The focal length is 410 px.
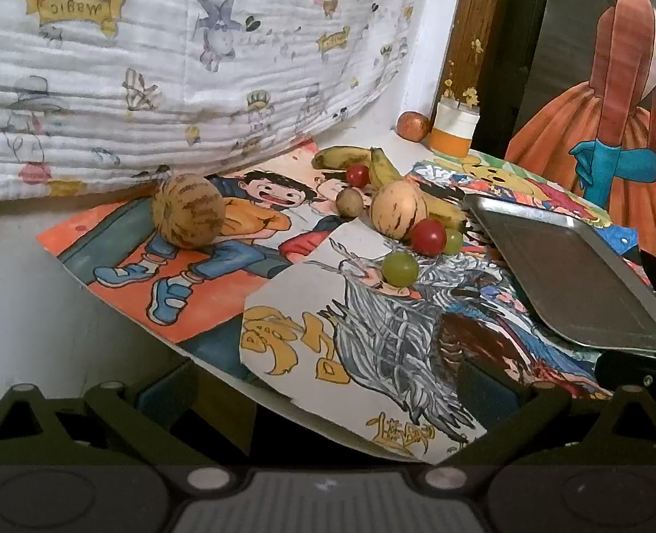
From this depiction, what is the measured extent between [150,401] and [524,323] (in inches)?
10.34

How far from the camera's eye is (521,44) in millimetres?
816

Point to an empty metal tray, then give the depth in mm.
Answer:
[568,274], 378 mm

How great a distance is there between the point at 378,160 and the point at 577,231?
31.1 centimetres

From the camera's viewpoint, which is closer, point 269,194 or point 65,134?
point 65,134

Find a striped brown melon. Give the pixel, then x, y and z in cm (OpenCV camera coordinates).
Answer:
(187,211), at (-9.0, -3.5, 24.7)

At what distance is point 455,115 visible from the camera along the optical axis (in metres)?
0.677

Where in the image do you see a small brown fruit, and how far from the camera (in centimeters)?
(349, 202), 37.0 centimeters

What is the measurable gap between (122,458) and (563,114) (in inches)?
42.46

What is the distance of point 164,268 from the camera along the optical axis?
0.247 m

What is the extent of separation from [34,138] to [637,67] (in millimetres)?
1136

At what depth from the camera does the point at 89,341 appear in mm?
306

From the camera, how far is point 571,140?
0.851m

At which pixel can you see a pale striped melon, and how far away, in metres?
[398, 208], 0.340 metres

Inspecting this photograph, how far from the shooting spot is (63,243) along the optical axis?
23.1 cm

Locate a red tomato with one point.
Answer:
[427, 237]

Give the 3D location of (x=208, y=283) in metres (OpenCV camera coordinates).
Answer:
(-0.074, 0.010, 0.244)

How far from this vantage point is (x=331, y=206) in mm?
401

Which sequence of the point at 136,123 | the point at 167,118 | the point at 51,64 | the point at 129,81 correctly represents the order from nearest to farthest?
the point at 51,64 → the point at 129,81 → the point at 136,123 → the point at 167,118

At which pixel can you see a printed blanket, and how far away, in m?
(133,21), 0.205 m

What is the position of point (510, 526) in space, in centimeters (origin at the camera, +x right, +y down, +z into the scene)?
(2.6, 3.7, 4.4)

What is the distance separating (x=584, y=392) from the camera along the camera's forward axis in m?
0.222

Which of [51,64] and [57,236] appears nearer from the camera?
[51,64]
